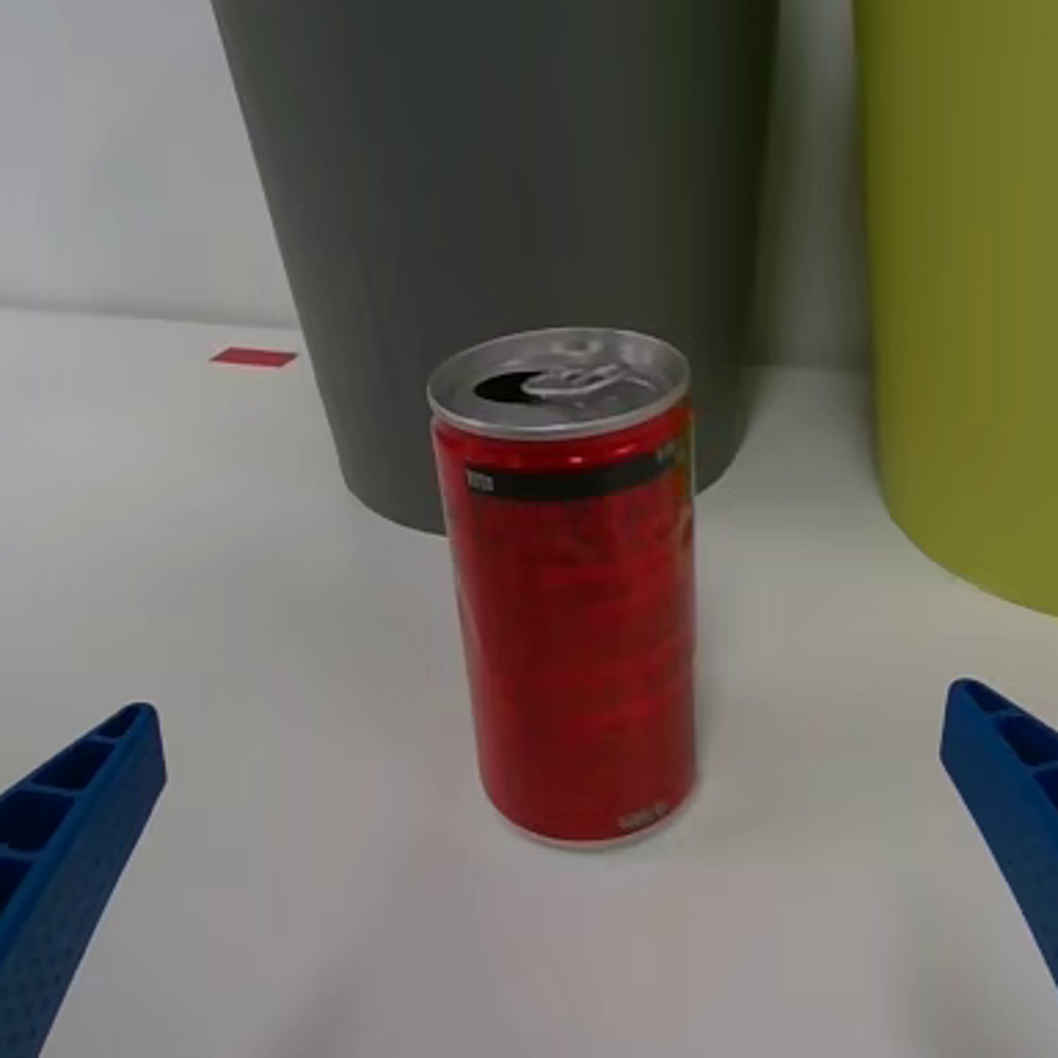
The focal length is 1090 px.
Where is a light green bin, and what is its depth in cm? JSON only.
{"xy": [1042, 133], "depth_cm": 25.0}
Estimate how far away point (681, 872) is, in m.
0.233
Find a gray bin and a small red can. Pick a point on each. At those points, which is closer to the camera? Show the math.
Gray bin: at (494, 106), depth ≈ 29.2 cm
Small red can: at (571, 618), depth ≈ 20.9 cm
Compare the depths: 20.9 < 29.2
Closer to the camera: small red can
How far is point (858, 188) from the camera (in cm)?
45.5
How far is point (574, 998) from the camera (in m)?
0.207
